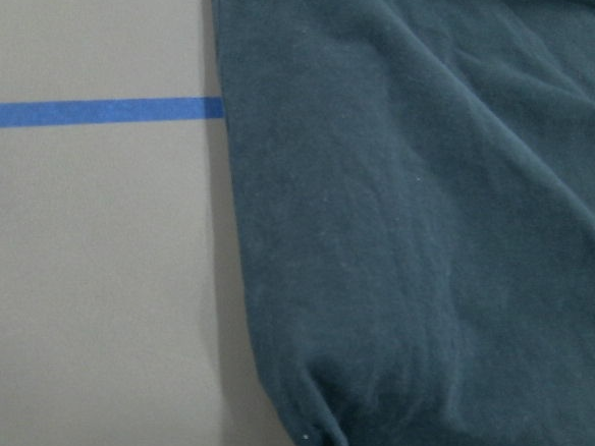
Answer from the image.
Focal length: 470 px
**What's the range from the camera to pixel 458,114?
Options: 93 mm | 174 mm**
174 mm

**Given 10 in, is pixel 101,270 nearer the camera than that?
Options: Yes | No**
Yes

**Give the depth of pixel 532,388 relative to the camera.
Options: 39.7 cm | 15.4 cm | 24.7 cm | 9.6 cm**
15.4 cm

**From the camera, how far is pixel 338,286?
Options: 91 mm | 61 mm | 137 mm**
137 mm

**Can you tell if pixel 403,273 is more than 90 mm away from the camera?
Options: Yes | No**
Yes

